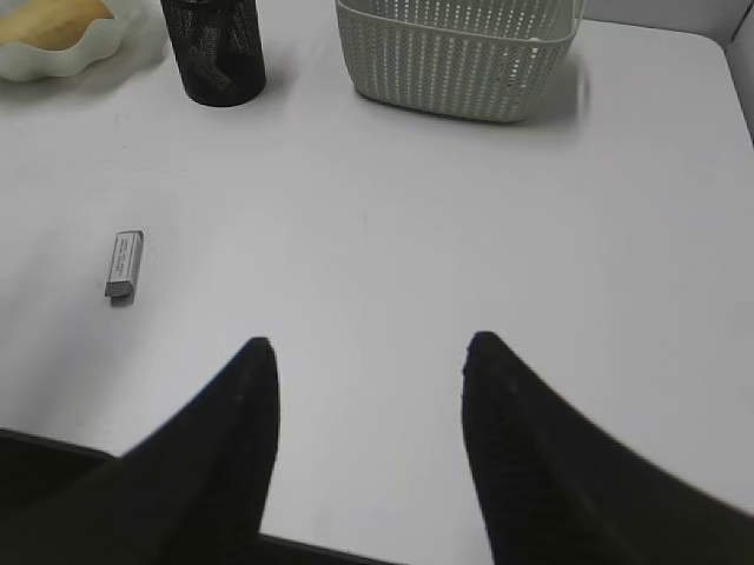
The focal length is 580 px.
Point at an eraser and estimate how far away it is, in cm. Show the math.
Location: (124, 265)
Opposite edges: (117, 304), (130, 230)
Size in pixels = sqrt((130 - 117)^2 + (304 - 230)^2) = 75 px
Actual size ≈ 5.5 cm
Distance from the camera = focal length * actual size / size in pixels = 580 * 5.5 / 75 = 42.5 cm
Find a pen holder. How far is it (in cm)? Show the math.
Location: (215, 53)
Opposite edges: (176, 56), (260, 44)
Size in pixels = sqrt((260 - 176)^2 + (56 - 44)^2) = 85 px
Actual size ≈ 7.1 cm
Distance from the camera = focal length * actual size / size in pixels = 580 * 7.1 / 85 = 48.4 cm
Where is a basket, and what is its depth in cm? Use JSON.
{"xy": [454, 60], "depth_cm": 46.6}
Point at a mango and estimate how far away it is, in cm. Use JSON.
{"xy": [47, 18], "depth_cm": 50.8}
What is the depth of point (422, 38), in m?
0.456
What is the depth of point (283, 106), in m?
0.524
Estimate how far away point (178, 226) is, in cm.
43.3
